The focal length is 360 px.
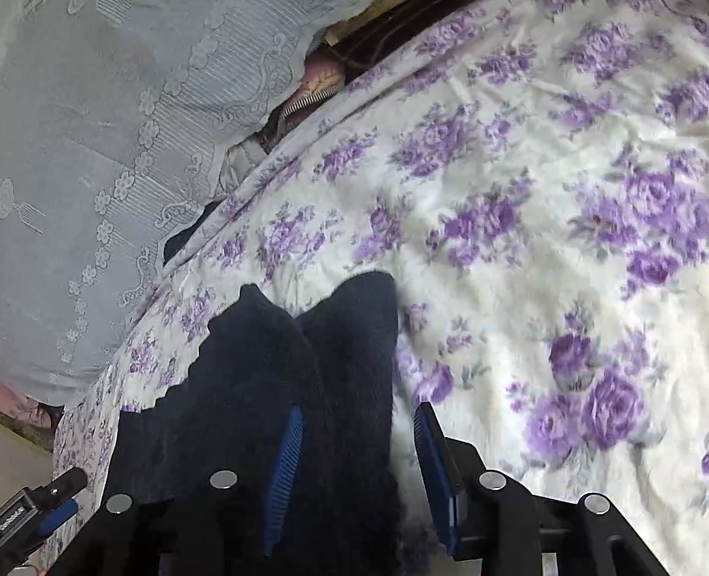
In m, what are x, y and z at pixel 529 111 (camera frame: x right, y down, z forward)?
(0.109, -0.115, 0.189)

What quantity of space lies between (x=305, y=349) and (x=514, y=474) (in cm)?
11.8

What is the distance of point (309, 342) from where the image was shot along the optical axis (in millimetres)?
183

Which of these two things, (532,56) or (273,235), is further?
(273,235)

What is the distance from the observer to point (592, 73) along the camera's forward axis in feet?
0.562

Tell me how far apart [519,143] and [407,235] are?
0.088 meters

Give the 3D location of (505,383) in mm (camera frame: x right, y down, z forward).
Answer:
(54, 33, 117)

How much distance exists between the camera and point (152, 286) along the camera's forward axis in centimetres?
55.8

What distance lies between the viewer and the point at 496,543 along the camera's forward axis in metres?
0.052

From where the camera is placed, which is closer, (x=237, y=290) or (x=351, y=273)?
(x=351, y=273)

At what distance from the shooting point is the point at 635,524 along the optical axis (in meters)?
0.057

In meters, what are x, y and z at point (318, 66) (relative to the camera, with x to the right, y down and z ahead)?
(-0.052, -0.319, 0.441)

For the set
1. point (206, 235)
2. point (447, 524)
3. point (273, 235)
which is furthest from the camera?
point (206, 235)

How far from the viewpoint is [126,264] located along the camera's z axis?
61.8 centimetres

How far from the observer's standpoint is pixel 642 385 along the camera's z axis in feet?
0.261

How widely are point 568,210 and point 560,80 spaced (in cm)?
12.9

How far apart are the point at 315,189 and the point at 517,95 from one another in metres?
0.185

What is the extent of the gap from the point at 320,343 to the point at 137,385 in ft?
1.311

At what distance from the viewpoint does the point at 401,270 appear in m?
0.199

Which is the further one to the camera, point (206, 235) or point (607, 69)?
point (206, 235)

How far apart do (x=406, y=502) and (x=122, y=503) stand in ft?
0.320

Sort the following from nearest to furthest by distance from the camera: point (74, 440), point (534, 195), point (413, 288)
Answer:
point (534, 195)
point (413, 288)
point (74, 440)

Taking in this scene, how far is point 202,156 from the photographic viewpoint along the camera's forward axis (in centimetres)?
50.5
